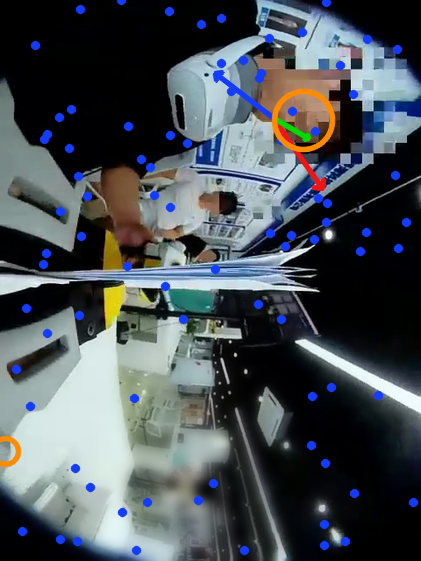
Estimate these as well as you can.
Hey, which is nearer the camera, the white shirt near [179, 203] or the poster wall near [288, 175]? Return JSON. {"result": "white shirt"}
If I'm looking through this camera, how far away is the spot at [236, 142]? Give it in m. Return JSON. {"result_m": 1.27}
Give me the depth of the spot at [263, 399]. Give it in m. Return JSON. {"result_m": 2.96}
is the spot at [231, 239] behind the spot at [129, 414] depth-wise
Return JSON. {"result": true}
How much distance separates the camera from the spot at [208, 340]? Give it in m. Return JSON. {"result_m": 5.05}
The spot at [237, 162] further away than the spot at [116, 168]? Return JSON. {"result": true}
